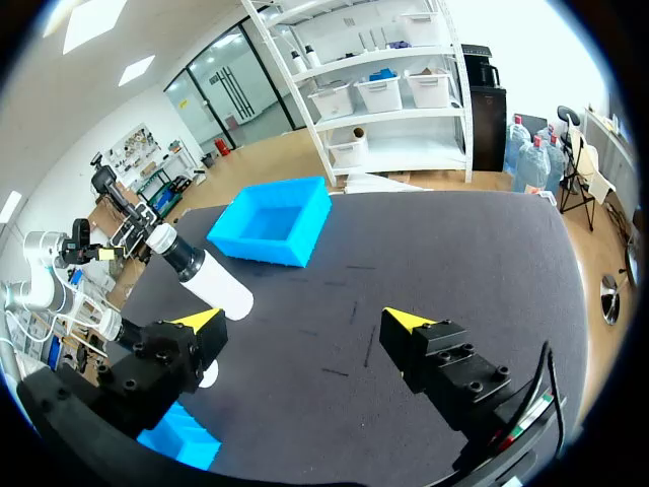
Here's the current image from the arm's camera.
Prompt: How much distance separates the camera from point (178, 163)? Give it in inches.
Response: 152.9

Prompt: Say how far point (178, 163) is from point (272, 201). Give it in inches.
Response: 184.7

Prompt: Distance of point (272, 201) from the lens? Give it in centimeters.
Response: 51.0

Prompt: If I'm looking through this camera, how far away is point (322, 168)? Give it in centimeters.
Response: 212.7

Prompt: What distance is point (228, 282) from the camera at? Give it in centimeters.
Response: 31.1

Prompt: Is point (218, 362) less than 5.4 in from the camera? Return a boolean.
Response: false

